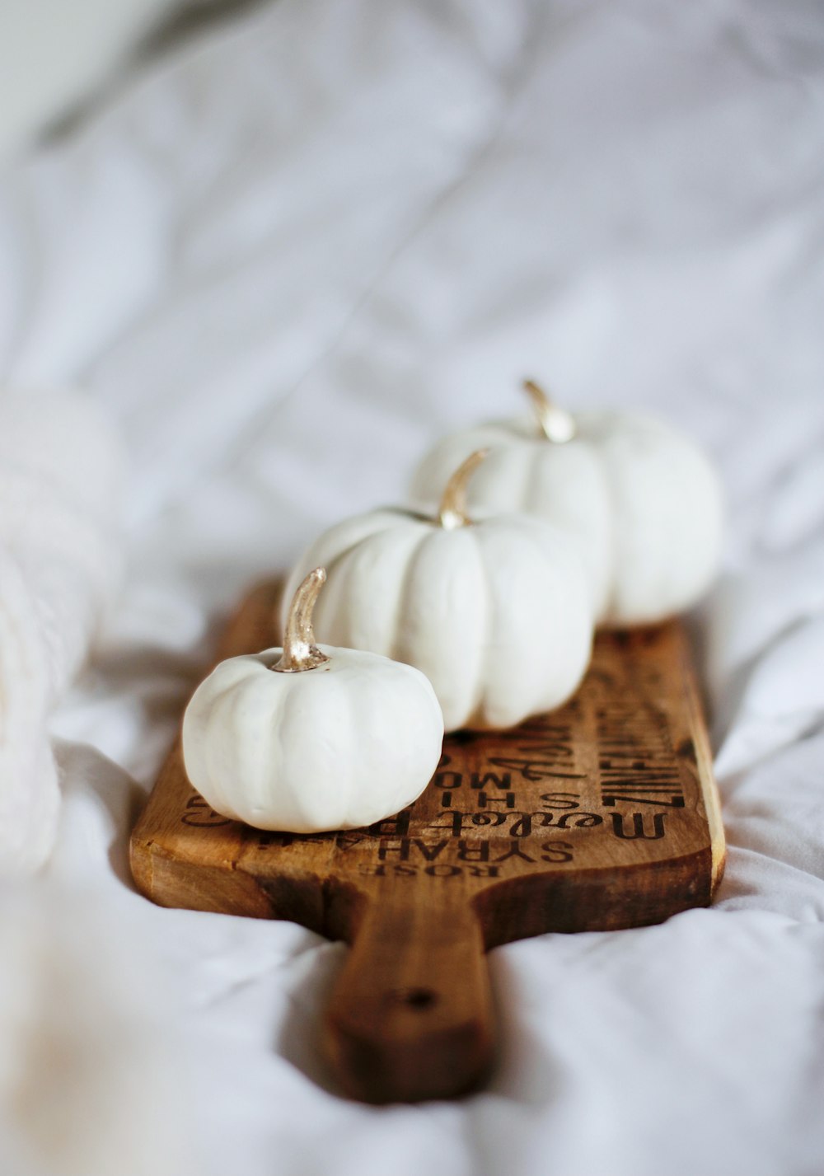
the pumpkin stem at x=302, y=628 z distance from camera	57 cm.
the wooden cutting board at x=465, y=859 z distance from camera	55 cm.
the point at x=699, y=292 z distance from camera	92 cm.
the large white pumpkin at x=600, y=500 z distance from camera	72 cm.
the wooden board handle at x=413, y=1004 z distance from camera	48 cm.
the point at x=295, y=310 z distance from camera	95 cm.
